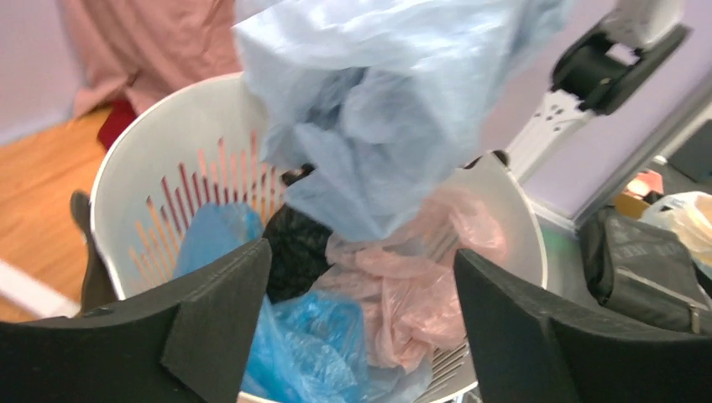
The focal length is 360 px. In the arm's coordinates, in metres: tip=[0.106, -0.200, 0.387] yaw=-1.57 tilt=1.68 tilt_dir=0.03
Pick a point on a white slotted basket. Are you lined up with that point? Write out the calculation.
White slotted basket: pixel (179, 164)
Where the gripper would land if lowered straight down: (313, 382)
Gap right in the image ≈ -0.156 m
Gap up in the image ≈ 0.182 m
Image right, in the arm's axes = (cos(yaw), sin(yaw)) = (cos(-1.57), sin(-1.57)) = (0.001, -1.000)
Image up, in the arm's axes = (-sin(yaw), cos(yaw)) = (1.000, 0.001)
Move = gap right × image right + gap up × image up = -0.156 × (0.001, -1.000) + 0.182 × (1.000, 0.001) = (0.182, 0.156) m
New position = tip + move = (0.106, -0.200) + (0.182, 0.156) = (0.288, -0.044) m
Length of the move = √(0.182² + 0.156²) = 0.240 m
Lined up (within 0.02 m)? 0.240 ≥ 0.02, so no
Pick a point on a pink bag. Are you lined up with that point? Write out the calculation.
Pink bag: pixel (391, 273)
Where the gripper would land if lowered straight down: (313, 382)
Gap right in the image ≈ 0.072 m
Gap up in the image ≈ 0.132 m
Image right, in the arm's axes = (cos(yaw), sin(yaw)) = (cos(-1.57), sin(-1.57)) = (0.001, -1.000)
Image up, in the arm's axes = (-sin(yaw), cos(yaw)) = (1.000, 0.001)
Move = gap right × image right + gap up × image up = 0.072 × (0.001, -1.000) + 0.132 × (1.000, 0.001) = (0.132, -0.072) m
New position = tip + move = (0.106, -0.200) + (0.132, -0.072) = (0.238, -0.272) m
Length of the move = √(0.132² + (-0.072)²) = 0.150 m
Lined up (within 0.02 m)? 0.150 ≥ 0.02, so no
